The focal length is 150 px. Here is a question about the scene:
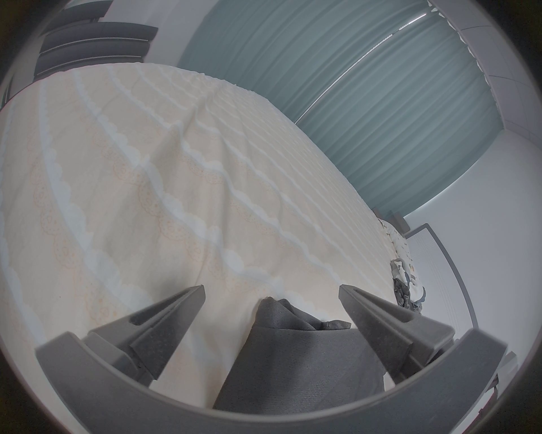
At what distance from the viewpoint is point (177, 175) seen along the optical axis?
0.129 meters

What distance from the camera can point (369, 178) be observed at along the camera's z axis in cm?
137.8

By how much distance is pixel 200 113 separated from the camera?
0.220m

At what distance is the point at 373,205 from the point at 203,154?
1.913 metres

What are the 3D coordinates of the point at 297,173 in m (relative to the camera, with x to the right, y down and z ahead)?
(0.069, -0.111, 0.363)

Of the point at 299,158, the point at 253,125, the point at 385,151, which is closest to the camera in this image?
the point at 253,125

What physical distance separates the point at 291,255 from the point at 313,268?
4.5cm

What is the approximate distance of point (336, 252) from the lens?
270 mm

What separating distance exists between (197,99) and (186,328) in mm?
379

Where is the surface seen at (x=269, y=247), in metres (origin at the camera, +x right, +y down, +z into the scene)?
(-0.001, 0.035, 0.164)

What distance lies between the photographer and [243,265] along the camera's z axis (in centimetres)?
13.1

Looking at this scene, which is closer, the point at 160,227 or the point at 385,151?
the point at 160,227

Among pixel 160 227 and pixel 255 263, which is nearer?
pixel 160 227

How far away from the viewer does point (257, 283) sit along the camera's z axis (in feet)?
0.421

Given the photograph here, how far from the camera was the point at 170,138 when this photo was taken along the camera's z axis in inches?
5.61

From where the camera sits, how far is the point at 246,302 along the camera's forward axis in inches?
4.39

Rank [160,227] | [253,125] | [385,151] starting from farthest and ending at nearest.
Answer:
1. [385,151]
2. [253,125]
3. [160,227]

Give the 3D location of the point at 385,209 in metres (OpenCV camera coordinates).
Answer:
(1.427, -0.092, 1.522)

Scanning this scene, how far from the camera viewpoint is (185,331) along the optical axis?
2.49 inches

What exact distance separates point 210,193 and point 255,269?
9.1 cm

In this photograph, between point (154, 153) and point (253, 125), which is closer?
point (154, 153)

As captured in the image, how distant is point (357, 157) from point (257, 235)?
1.578 metres

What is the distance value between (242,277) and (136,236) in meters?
0.091
